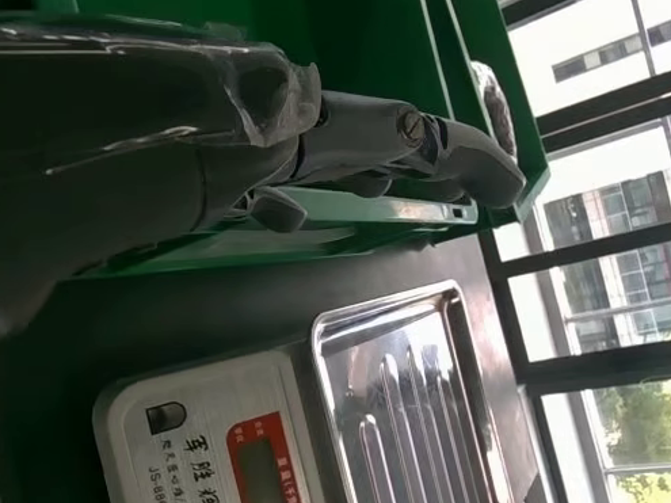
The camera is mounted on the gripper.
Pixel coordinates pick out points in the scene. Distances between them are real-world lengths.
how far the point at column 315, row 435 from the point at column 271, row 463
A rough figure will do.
about 1 inch

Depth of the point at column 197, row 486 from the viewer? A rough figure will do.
about 10 inches

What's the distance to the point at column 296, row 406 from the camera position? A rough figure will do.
about 11 inches

